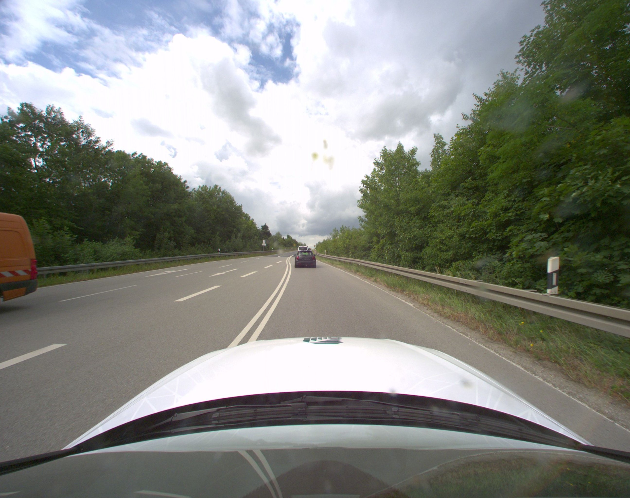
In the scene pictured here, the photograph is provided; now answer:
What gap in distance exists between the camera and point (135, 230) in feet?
82.1

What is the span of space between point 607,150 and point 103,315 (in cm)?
1094

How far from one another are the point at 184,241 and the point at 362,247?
21949 millimetres

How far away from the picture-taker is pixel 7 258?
611 centimetres

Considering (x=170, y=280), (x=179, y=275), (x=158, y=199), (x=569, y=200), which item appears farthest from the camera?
(x=158, y=199)

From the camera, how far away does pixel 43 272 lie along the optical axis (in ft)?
22.6

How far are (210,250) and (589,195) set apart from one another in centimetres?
3126

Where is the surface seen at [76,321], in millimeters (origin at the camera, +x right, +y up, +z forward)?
(-5547, -1656, 5379)

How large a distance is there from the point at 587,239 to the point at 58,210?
2845 centimetres

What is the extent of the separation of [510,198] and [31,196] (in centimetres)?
2578

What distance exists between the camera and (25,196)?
47.0ft

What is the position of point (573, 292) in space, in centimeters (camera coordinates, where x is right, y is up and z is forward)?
(571, -101, 530)

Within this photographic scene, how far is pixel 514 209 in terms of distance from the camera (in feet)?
22.6

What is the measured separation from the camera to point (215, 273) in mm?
14750

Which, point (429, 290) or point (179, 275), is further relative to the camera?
point (179, 275)

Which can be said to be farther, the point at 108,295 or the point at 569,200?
the point at 108,295

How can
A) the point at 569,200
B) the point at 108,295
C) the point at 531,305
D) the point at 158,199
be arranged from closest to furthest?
the point at 531,305 < the point at 569,200 < the point at 108,295 < the point at 158,199

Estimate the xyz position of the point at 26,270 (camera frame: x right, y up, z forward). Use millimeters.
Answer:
(-8046, -622, 6464)

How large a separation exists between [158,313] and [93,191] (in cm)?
2111

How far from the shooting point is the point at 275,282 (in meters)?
10.8

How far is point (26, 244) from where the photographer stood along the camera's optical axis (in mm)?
6545

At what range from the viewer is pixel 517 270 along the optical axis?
701 cm

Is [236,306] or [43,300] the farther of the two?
[43,300]
